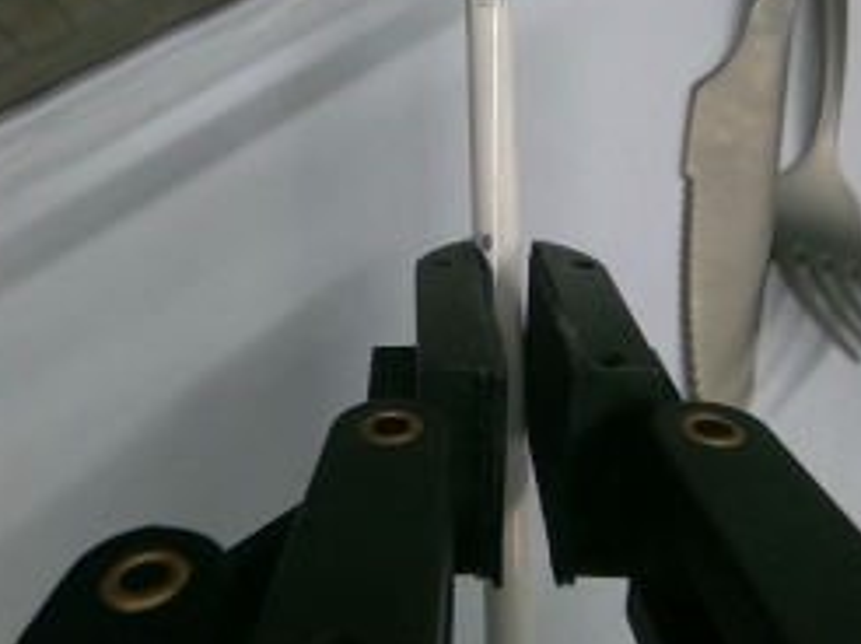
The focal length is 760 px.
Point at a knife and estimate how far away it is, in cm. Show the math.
Position in the image: (733, 173)
Edges: (691, 112), (778, 122)
Span in pixels = √((778 - 691)² + (122 - 112)²) = 88 px
True span ≈ 2.0 cm
Depth = focal length · true span / span in pixels = 760 · 2.0 / 88 = 17.3 cm
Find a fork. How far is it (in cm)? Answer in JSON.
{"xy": [834, 190], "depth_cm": 17.2}
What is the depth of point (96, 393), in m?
0.13
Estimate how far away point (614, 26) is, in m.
0.18
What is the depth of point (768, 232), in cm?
16.2
